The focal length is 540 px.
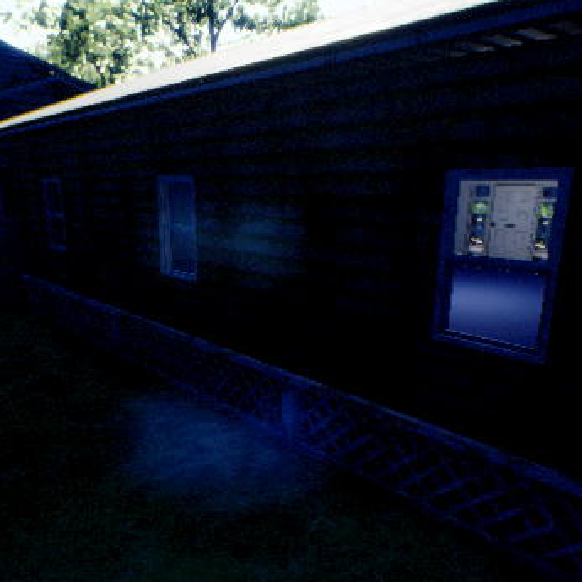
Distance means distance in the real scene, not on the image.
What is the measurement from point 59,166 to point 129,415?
242 inches

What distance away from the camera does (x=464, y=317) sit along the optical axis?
1028cm

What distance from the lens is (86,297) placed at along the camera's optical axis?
1117 centimetres

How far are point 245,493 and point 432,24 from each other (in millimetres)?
4903

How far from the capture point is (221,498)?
597cm

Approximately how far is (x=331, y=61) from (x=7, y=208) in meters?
15.3

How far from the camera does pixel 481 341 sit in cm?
519

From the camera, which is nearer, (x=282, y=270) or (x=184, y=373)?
(x=282, y=270)

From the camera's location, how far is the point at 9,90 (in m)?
15.6

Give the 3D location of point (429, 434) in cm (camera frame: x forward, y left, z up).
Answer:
(552, -135, -145)

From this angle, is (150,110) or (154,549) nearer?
(154,549)

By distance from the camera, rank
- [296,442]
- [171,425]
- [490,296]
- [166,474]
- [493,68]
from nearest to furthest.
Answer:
[493,68], [166,474], [296,442], [171,425], [490,296]

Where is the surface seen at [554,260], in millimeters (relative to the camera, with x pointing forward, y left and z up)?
(4625, -2064, 220)

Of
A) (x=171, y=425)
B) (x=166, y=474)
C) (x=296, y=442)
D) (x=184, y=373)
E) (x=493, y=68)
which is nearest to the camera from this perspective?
(x=493, y=68)

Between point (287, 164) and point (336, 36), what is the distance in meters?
1.86

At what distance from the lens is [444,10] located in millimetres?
3842

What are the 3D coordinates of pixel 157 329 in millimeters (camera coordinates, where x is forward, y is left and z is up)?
(9072, 2326, -686)

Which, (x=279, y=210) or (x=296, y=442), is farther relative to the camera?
(x=296, y=442)

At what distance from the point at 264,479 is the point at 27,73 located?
85.5 feet

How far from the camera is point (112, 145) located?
9.52 m

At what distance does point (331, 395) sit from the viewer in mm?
6391

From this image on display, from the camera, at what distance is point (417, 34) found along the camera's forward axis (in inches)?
152

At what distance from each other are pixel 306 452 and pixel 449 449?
192cm
